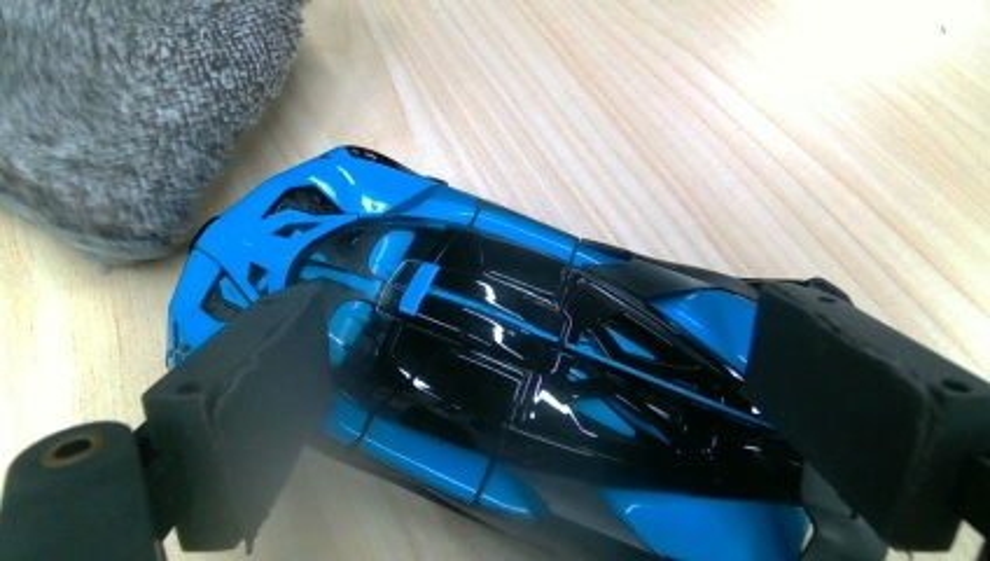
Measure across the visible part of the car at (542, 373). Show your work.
Real span ≈ 12.6 cm
Edge pixels: (190, 255), (798, 459)
Span in pixels = √((798 - 190)² + (459 - 255)²) = 641 px
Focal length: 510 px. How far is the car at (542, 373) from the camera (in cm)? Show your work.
Distance = focal length × real span / span in pixels = 510 × 12.6 / 641 = 10.0 cm
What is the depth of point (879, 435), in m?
0.061
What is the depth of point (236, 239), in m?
0.115
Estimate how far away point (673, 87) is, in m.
0.177
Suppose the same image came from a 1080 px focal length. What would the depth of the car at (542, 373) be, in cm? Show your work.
Distance = focal length × real span / span in pixels = 1080 × 12.6 / 641 = 21.2 cm
